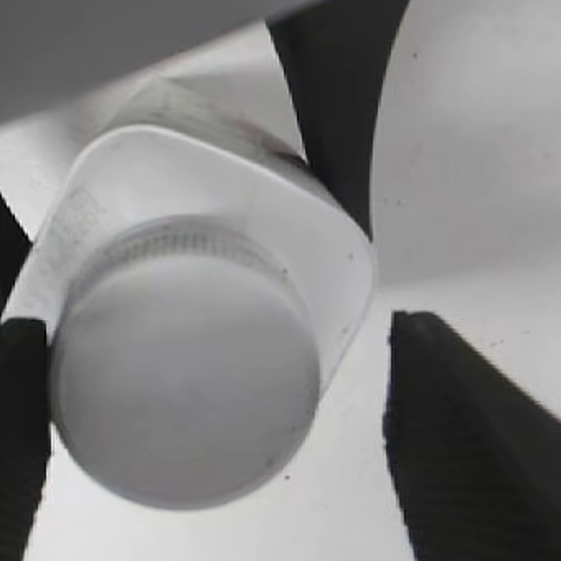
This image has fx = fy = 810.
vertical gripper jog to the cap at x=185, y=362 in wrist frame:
0.7 centimetres up
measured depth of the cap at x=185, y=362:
11.3 centimetres
